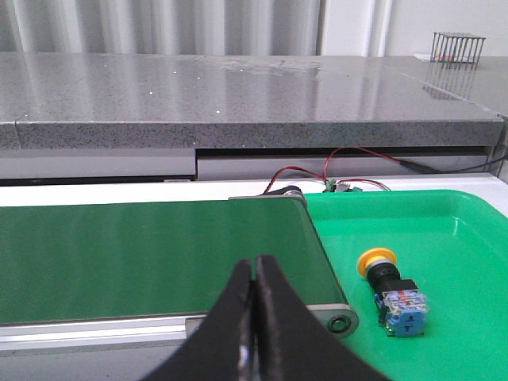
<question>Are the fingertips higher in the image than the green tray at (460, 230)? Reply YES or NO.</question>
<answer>NO.</answer>
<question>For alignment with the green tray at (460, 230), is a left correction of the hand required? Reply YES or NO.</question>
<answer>NO</answer>
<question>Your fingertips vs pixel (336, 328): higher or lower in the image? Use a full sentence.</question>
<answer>The fingertips are higher in the image.</answer>
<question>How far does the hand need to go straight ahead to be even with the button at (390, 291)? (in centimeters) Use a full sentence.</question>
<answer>In the gripper's forward direction, the gap from the tips to the button at (390, 291) measures 18.1 cm.</answer>
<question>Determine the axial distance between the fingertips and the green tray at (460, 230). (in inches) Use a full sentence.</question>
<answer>Moving straight along its axis, the tool tip reaches the level of the green tray at (460, 230) after 12.7 in.</answer>
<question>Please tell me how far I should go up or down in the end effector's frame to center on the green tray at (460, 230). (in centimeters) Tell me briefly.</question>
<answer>You'd move 14.9 cm down.</answer>
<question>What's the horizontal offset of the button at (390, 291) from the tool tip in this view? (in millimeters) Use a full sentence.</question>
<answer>Measured left/right from the fingertips, the button at (390, 291) sits 113 mm right.</answer>
